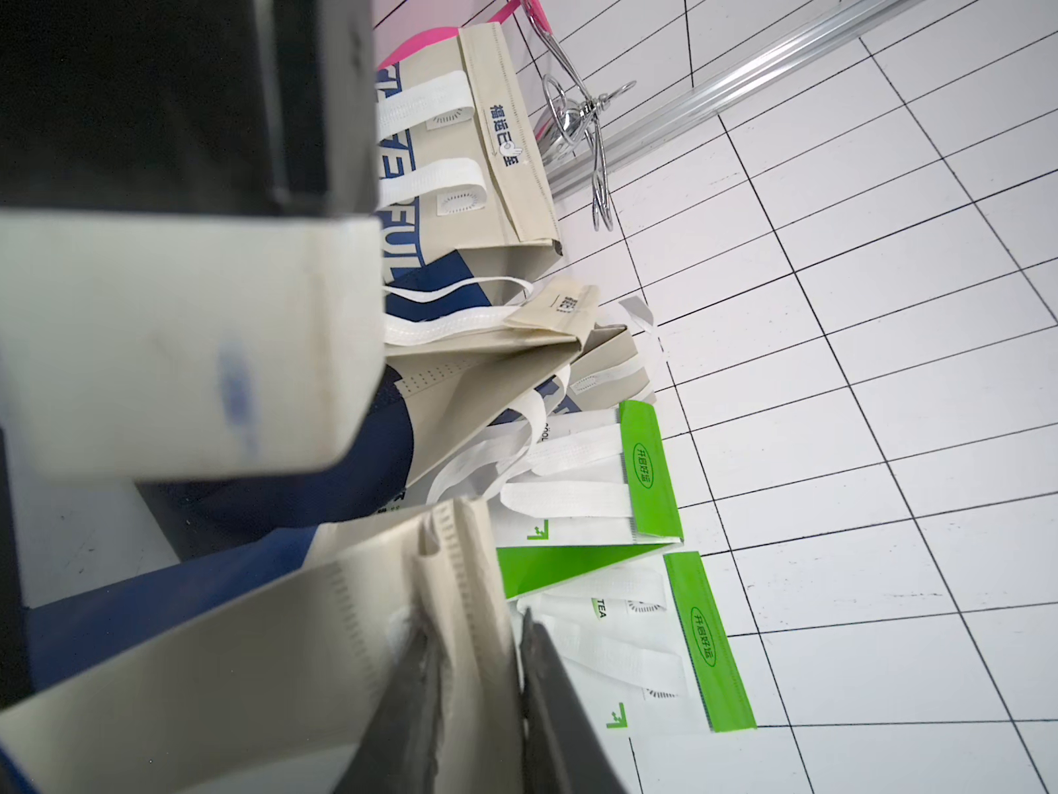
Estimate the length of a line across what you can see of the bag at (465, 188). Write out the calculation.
Actual size ≈ 18.4 cm
Opposite edges: (450, 37), (474, 275)
Size in pixels = √((474 − 450)² + (275 − 37)²) = 239 px
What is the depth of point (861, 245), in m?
0.498
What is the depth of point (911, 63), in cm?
51.9
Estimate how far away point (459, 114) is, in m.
0.321
